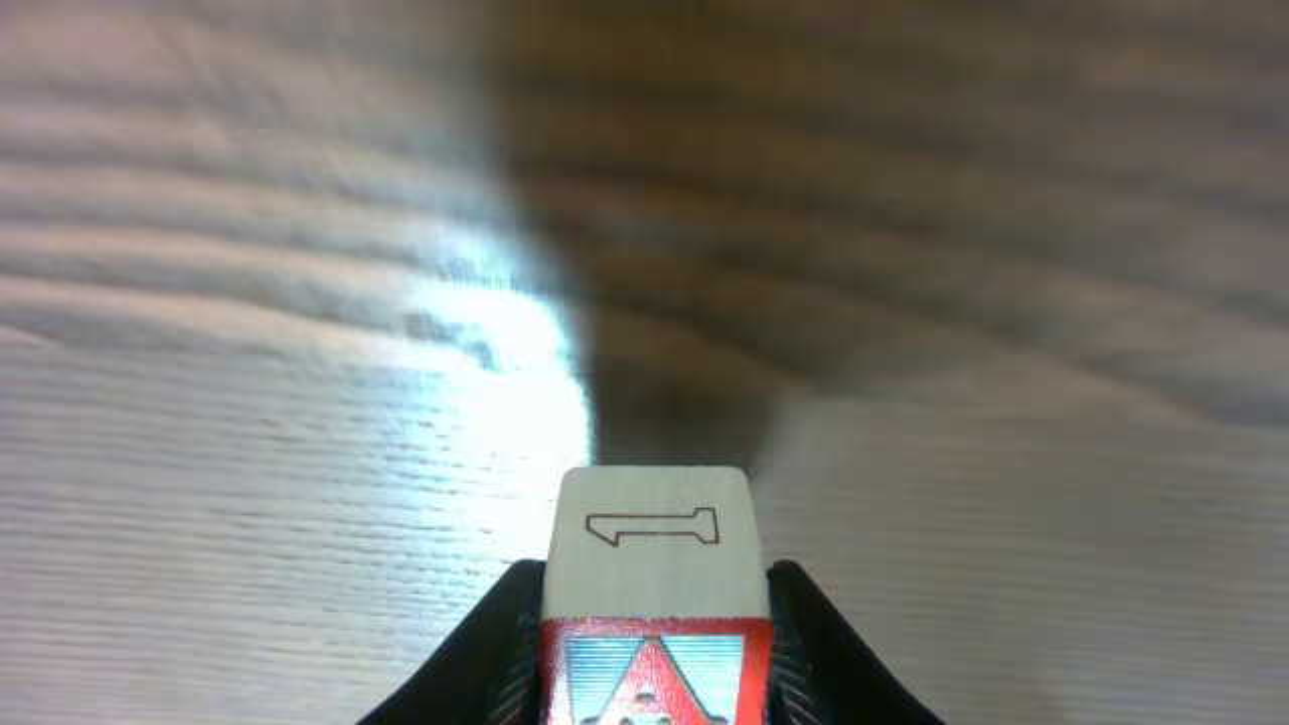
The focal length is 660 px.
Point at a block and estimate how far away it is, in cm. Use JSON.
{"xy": [655, 601], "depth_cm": 8.0}
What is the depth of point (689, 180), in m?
0.101
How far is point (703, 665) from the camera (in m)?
0.080
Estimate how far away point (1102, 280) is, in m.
0.108
